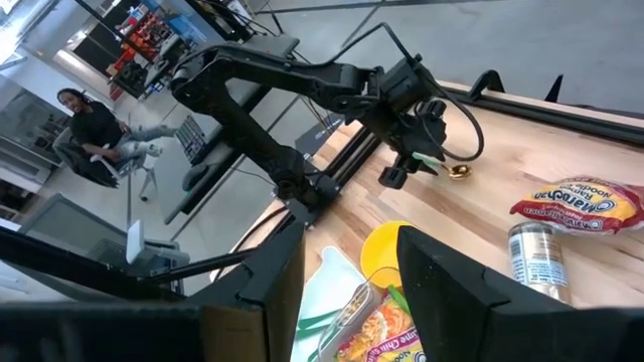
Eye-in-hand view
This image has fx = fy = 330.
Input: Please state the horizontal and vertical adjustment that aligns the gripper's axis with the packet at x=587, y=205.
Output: 12.4 inches to the right / 4.3 inches down.
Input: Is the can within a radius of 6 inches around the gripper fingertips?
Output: Nope.
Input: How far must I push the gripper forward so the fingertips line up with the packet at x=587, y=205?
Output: 10.5 inches.
